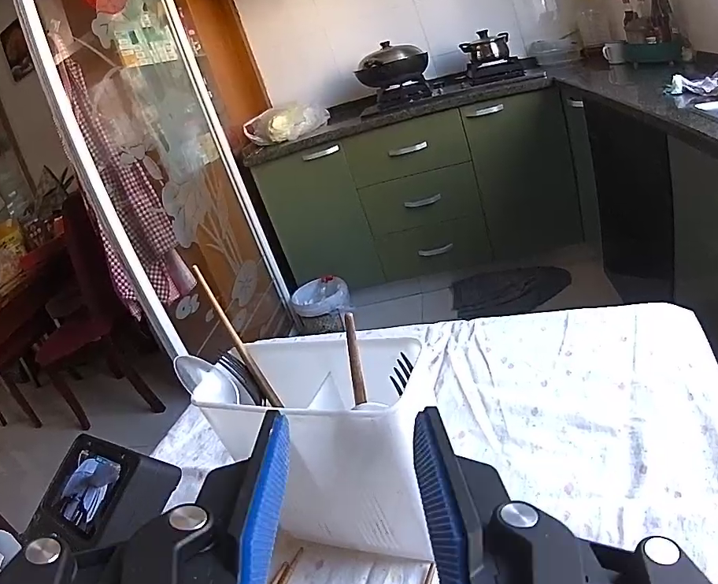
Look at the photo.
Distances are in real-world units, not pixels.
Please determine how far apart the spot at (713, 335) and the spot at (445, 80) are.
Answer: 148 cm.
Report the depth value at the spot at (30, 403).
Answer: 239 cm.
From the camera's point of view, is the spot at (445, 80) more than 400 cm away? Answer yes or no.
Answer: No.
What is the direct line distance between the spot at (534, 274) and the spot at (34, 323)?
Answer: 257 cm.
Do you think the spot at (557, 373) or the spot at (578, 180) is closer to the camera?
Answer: The spot at (557, 373).
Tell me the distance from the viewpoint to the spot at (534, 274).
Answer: 195 cm.
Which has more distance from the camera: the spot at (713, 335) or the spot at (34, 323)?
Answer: The spot at (34, 323).
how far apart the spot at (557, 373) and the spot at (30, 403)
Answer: 298 cm.
